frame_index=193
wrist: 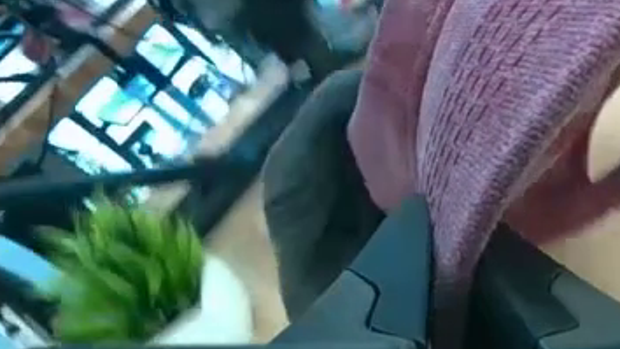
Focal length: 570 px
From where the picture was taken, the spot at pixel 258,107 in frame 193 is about 26.7 inches away.
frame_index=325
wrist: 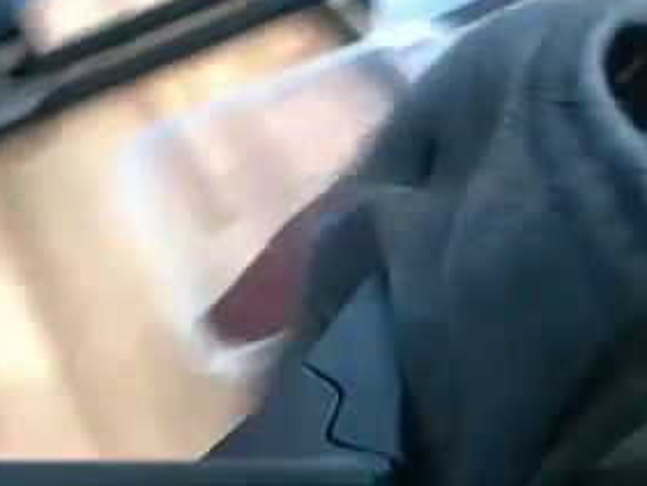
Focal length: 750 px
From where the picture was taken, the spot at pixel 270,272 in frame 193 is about 20.7 inches away.
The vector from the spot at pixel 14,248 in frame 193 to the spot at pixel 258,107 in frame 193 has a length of 11.1 inches.
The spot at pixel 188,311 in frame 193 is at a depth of 17.5 inches.
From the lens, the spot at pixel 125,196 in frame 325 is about 25.3 inches away.
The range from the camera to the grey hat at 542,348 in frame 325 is 3.0 inches.
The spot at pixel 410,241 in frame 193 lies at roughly 3.3 inches from the camera.
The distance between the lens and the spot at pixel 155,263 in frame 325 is 23.8 inches.
